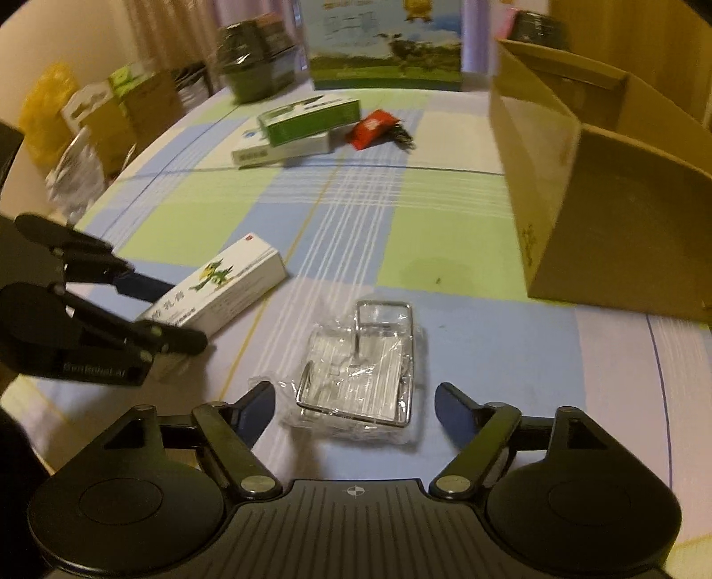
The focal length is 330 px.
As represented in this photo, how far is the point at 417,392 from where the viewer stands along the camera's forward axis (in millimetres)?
185

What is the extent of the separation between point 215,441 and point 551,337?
0.206 metres

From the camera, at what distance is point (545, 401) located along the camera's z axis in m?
0.170

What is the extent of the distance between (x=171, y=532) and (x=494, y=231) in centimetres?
28.5

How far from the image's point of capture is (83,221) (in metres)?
0.381

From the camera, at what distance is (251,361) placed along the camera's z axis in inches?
8.21

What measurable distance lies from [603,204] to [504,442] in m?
0.150

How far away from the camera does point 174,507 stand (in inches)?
1.78

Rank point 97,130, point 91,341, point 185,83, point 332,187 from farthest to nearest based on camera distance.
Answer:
point 185,83 > point 97,130 > point 332,187 > point 91,341

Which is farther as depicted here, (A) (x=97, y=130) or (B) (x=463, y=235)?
(A) (x=97, y=130)

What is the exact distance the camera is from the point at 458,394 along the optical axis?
11.9 cm

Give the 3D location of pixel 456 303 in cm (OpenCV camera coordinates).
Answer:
(6.9, -0.3, 22.0)

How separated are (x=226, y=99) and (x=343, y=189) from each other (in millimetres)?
506

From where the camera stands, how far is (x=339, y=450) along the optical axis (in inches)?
6.67

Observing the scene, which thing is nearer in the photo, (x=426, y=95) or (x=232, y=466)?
(x=232, y=466)

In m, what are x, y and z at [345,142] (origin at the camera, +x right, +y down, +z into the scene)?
(-0.010, -0.206, 0.380)

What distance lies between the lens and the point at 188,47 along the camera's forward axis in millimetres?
1197

